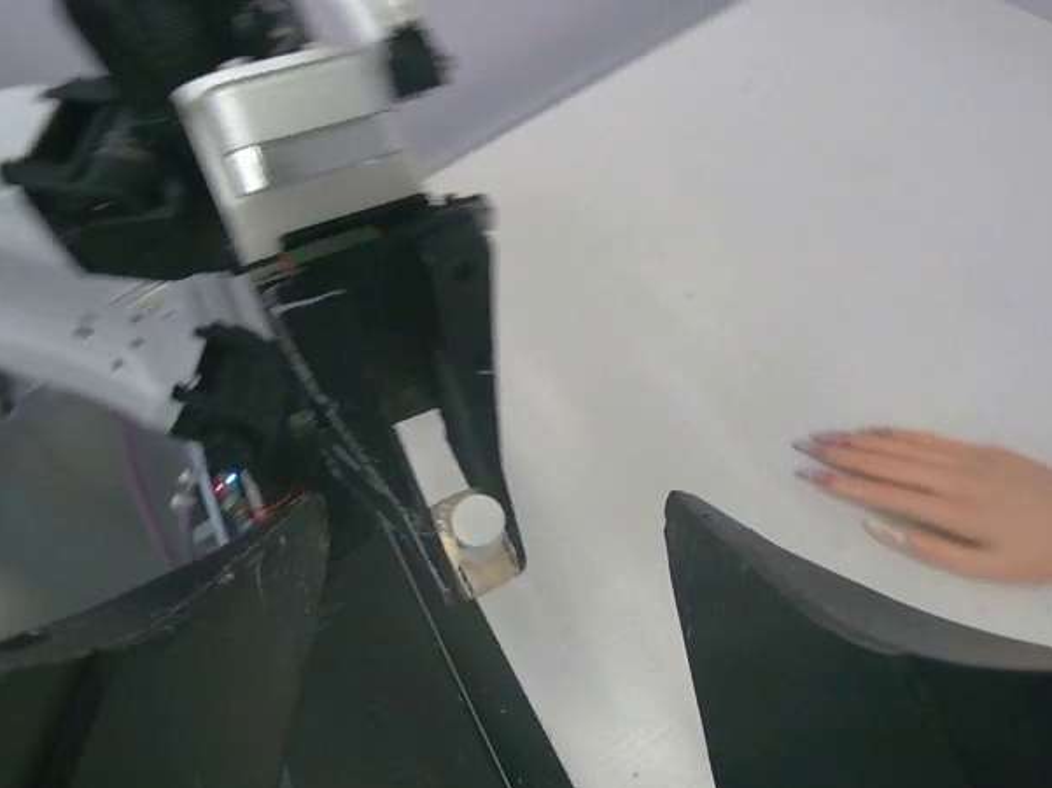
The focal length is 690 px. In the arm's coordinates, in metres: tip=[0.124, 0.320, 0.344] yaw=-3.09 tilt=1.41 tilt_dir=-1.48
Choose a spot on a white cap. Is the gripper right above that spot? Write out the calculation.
White cap: pixel (478, 515)
Where the gripper would land: (615, 713)
Error right in the image ≈ -0.017 m
Error up in the image ≈ 0.020 m
Image right, in the arm's axes = (cos(yaw), sin(yaw)) = (cos(-3.09), sin(-3.09)) = (-0.999, -0.052)
Image up, in the arm's axes = (-sin(yaw), cos(yaw)) = (0.052, -0.999)
Move = error right * image right + error up * image up = -0.017 * (-0.999, -0.052) + 0.020 * (0.052, -0.999) = (0.018, -0.019) m
Target = tip + move = (0.124, 0.320) + (0.018, -0.019) = (0.142, 0.301) m
Length of the move = sqrt(0.018^2 + (-0.019)^2) = 0.026 m
Lined up (within 0.02 m)? 0.026 >= 0.02, so no
